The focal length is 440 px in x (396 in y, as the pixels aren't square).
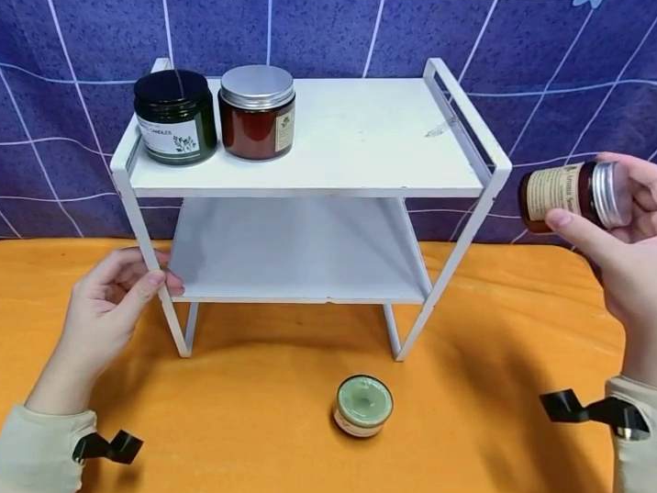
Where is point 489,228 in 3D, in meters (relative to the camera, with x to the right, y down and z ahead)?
(0.252, -0.033, 0.741)

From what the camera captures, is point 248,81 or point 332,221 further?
point 332,221

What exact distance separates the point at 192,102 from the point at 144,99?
3.6 centimetres

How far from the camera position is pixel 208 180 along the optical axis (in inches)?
13.24

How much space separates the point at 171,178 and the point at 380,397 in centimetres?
34.6

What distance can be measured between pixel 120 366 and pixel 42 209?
0.970 feet

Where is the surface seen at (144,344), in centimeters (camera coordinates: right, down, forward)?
(-24.9, 14.8, 57.0)

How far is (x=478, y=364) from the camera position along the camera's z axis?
615 millimetres

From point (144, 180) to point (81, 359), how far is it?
18.8 centimetres

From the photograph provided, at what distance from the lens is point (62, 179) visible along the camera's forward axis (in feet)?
1.855

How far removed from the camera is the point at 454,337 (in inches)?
25.38

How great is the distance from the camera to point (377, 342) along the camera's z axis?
0.620 metres

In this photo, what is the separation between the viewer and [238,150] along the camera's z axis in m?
0.350

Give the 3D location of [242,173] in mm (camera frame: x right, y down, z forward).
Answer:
(-69, -65, 344)

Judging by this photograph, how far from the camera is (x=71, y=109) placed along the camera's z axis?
0.457 metres

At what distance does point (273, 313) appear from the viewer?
625 mm

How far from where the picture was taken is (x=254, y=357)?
0.577m

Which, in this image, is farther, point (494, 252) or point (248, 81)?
point (494, 252)

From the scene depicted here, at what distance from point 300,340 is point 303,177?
0.328 m

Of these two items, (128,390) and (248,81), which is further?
(128,390)

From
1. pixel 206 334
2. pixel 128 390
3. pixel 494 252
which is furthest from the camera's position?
pixel 494 252

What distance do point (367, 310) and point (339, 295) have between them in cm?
18.9

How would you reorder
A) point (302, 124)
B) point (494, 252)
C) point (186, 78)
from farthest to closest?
point (494, 252) > point (302, 124) > point (186, 78)
